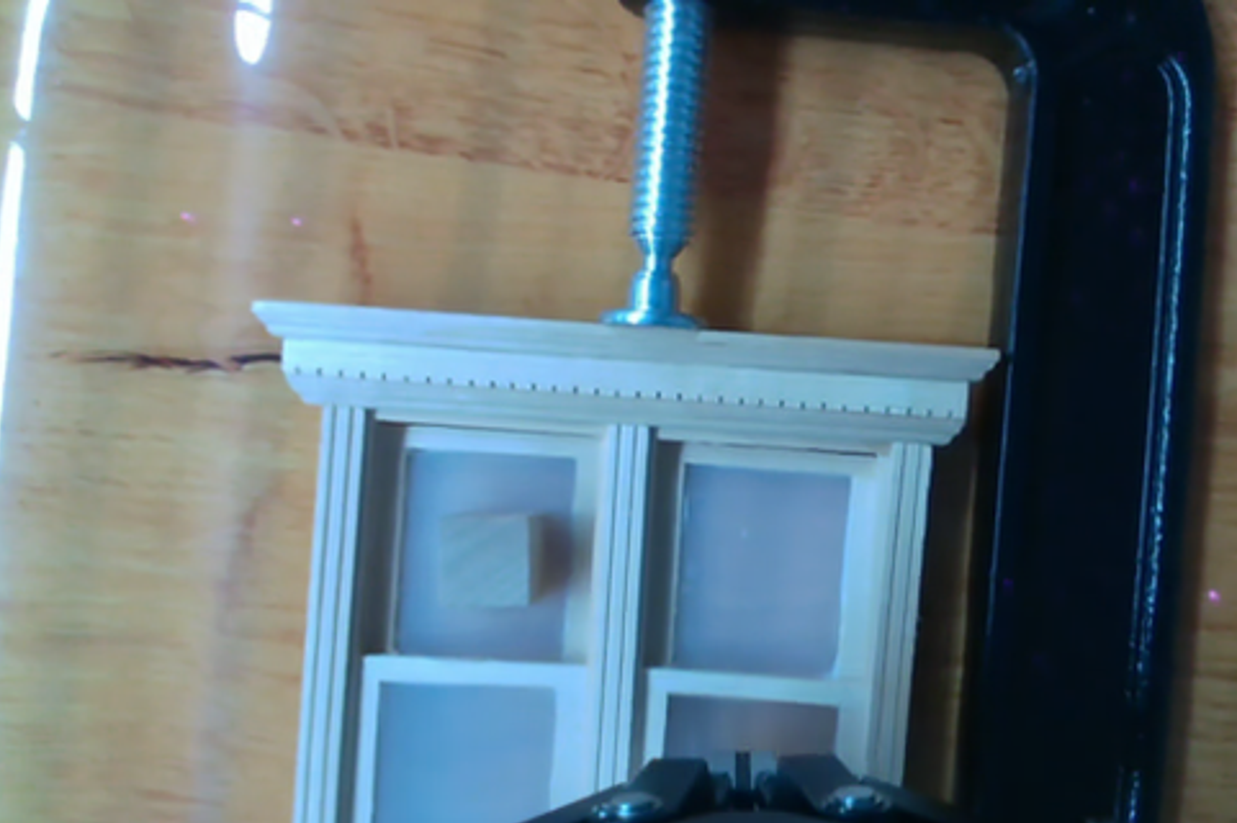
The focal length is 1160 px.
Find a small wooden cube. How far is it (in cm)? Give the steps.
Location: (489, 541)
Edges: (441, 561), (538, 561)
Span in the image = 538 − 441 = 97 px
True span ≈ 2.1 cm
Distance = focal length × true span ÷ span in the image = 1160 × 2.1 ÷ 97 = 25.1 cm
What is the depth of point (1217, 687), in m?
0.279
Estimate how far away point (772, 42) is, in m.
0.273
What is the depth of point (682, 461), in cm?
27.0
